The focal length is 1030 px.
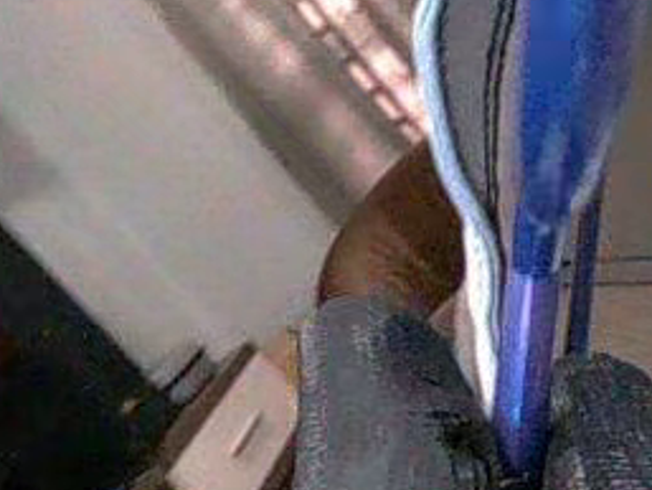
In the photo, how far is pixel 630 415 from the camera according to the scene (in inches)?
3.00

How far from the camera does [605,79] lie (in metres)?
0.069

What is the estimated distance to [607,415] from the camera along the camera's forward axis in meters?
0.077

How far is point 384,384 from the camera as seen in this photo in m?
0.075

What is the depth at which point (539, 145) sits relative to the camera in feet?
0.239

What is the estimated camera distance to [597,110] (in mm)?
71

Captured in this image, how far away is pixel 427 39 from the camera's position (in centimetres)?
10.5
